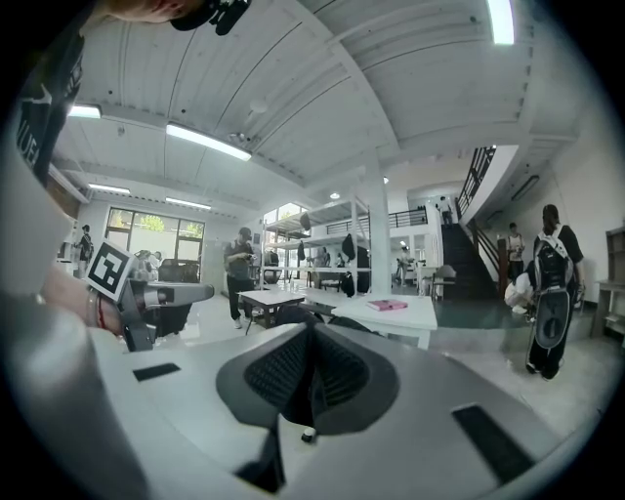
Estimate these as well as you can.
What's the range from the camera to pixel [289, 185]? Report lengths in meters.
2.88
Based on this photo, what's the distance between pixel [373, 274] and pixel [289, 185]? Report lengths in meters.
2.37
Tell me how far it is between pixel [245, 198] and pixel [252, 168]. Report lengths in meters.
1.48
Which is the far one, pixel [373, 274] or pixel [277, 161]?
pixel [277, 161]
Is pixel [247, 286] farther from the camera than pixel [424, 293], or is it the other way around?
pixel [424, 293]
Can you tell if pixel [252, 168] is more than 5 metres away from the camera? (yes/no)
no
